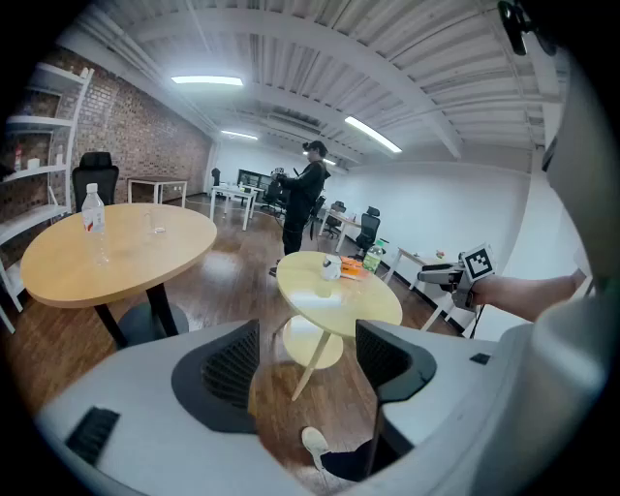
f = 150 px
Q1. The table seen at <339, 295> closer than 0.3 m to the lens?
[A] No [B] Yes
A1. A

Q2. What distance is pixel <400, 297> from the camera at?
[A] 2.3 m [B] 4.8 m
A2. A

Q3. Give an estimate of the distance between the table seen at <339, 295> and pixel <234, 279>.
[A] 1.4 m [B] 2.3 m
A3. A

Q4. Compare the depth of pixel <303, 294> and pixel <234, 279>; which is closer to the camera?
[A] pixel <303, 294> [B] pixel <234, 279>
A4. A

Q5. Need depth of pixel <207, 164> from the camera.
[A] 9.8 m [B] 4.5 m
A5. B

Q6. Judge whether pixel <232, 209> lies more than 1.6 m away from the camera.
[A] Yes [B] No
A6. A

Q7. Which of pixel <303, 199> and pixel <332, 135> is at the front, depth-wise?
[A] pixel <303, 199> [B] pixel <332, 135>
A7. A

